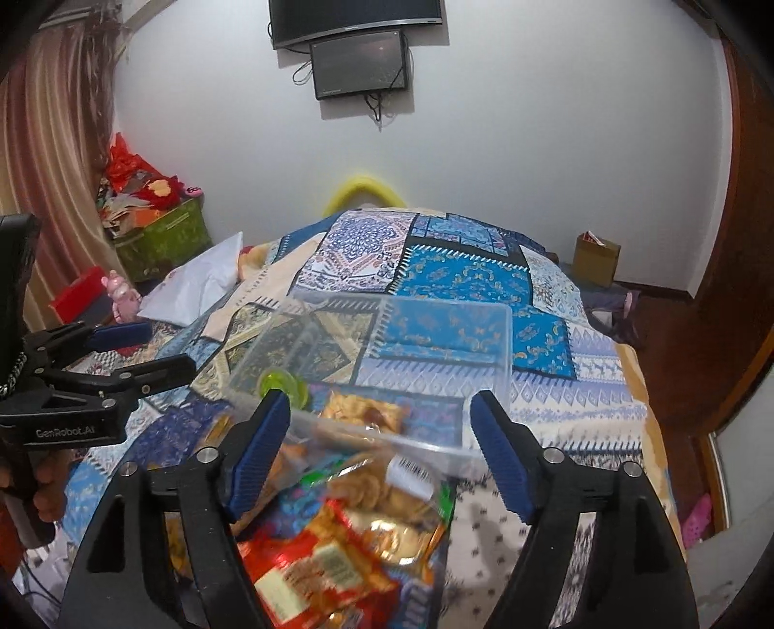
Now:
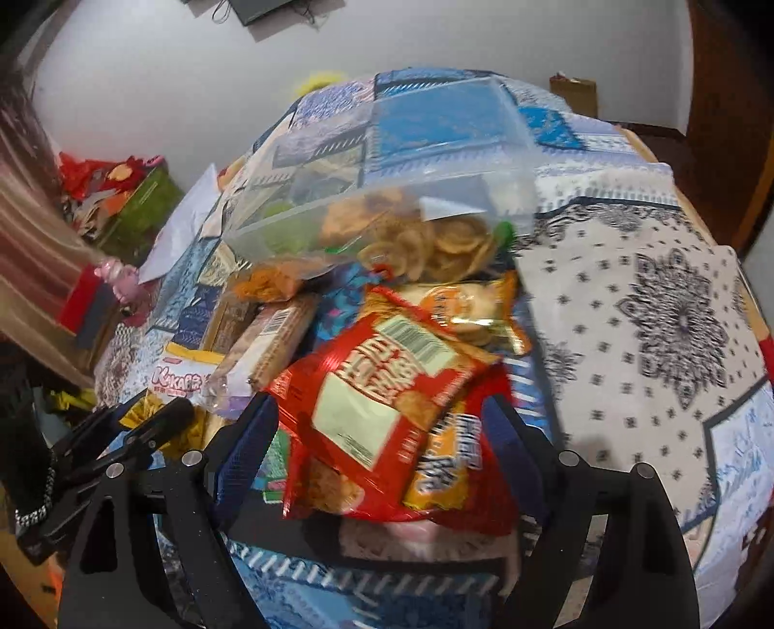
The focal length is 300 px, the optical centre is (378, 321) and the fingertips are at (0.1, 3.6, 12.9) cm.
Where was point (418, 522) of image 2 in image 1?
out of view
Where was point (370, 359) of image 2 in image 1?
[302, 570]
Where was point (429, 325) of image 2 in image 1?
[357, 551]
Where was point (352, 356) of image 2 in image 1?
[292, 565]
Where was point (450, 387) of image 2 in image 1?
[348, 600]
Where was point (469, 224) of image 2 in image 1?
[417, 498]
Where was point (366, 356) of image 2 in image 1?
[300, 567]
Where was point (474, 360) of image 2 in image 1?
[374, 588]
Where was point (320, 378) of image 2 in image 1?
[267, 567]
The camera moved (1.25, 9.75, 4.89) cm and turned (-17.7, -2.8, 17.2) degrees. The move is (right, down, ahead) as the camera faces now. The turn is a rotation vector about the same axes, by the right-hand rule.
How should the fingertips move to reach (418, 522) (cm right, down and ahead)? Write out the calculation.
In image 1: out of view, so can't triangulate
Depth by eye ≈ 11.7 cm
Right of the camera ≈ 1.9 cm
Down from the camera ≈ 9.5 cm
From the fingertips = (right, down, depth) - fingertips = (1.9, 9.5, 11.7) - (0.1, 3.6, 12.9) = (1.8, 5.9, -1.2) cm
Would the fingertips close on that exact spot? no
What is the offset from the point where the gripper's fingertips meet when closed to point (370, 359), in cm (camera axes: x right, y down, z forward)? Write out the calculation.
In image 1: (302, 570)
Lens distortion: too large to triangulate
Depth by eye ≈ 12.5 cm
Right of the camera = (x - centre x) × depth / focal length = (370 - 378) × 12.5 / 300 = -0.3 cm
Down from the camera = (y - centre y) × depth / focal length = (359 - 321) × 12.5 / 300 = 1.6 cm
From the fingertips = (right, down, depth) - fingertips = (-0.3, 1.6, 12.5) - (0.1, 3.6, 12.9) = (-0.4, -2.0, -0.4) cm
Would the fingertips close on that exact spot? no
